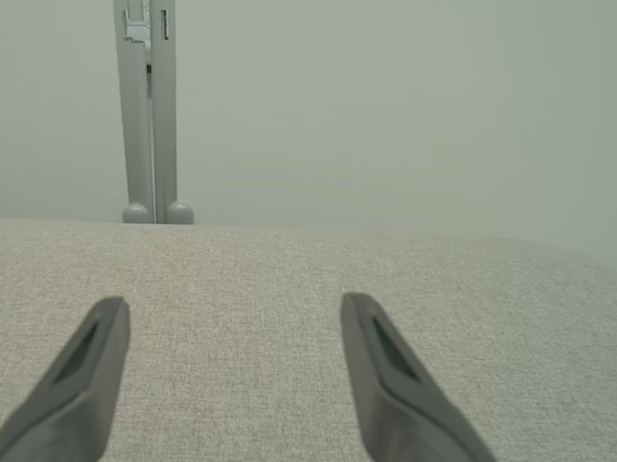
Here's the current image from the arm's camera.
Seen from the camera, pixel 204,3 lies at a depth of 0.657 metres.
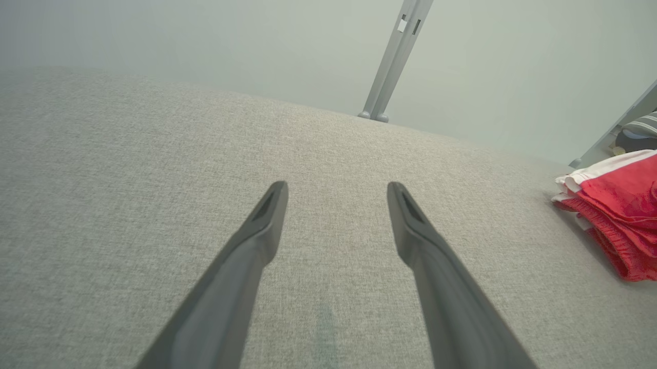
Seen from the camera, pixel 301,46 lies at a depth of 0.574 metres.
